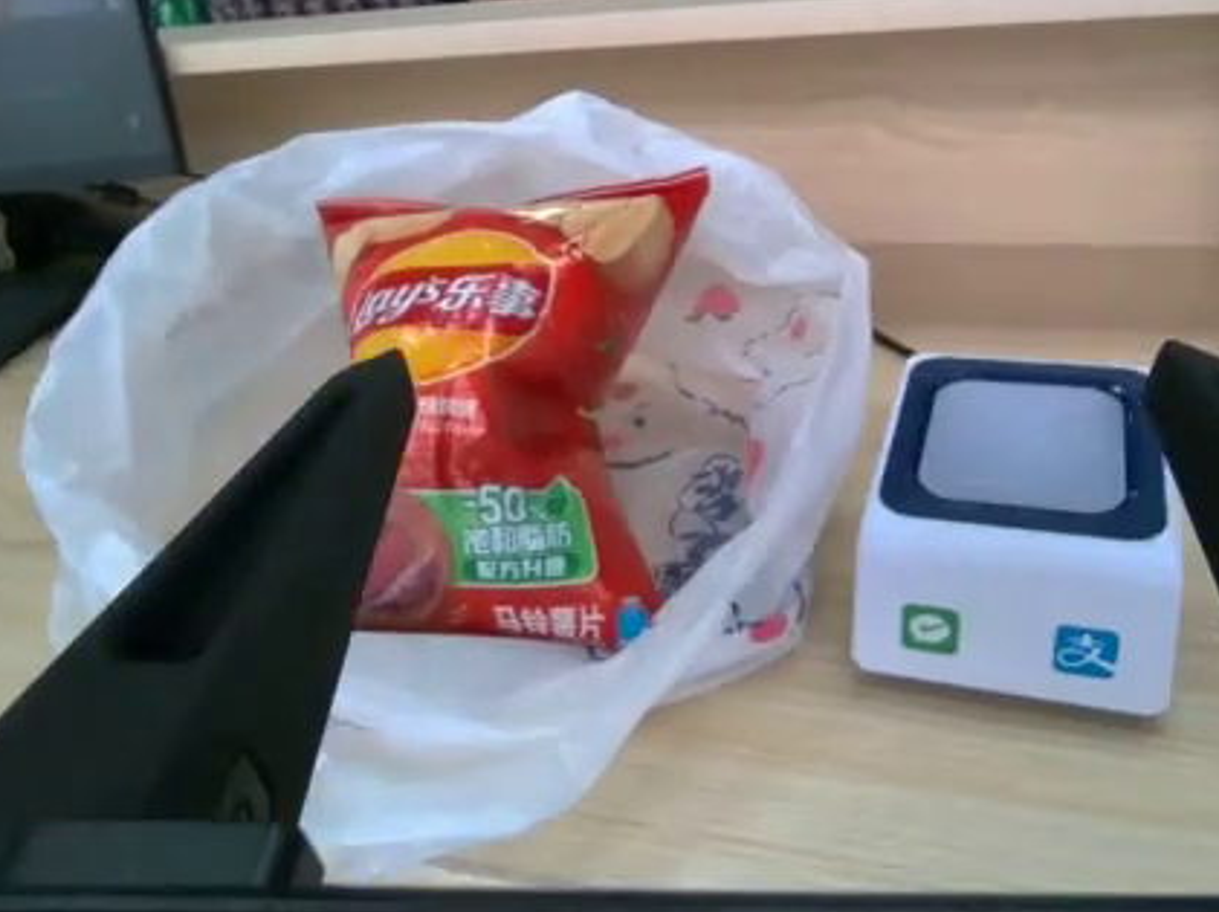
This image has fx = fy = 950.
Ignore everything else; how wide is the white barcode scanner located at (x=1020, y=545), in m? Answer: around 0.090 meters
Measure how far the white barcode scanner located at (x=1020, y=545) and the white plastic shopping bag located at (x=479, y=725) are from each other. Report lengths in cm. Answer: around 16.6 centimeters
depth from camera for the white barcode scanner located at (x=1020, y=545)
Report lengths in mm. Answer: around 281 millimeters
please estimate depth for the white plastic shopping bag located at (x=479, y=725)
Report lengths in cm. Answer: around 27.2 centimeters
